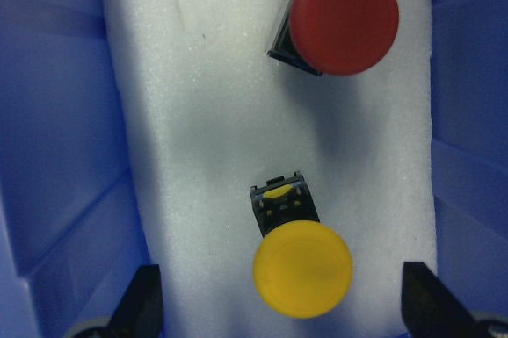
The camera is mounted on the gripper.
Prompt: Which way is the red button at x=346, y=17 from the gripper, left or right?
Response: Right.

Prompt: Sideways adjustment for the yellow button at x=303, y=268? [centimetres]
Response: Right: 0.9 centimeters.

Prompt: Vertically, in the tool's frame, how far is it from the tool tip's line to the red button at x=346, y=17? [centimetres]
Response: Up: 9.7 centimeters.

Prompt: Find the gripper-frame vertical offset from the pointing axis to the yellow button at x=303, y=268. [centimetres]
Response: Up: 0.7 centimeters.

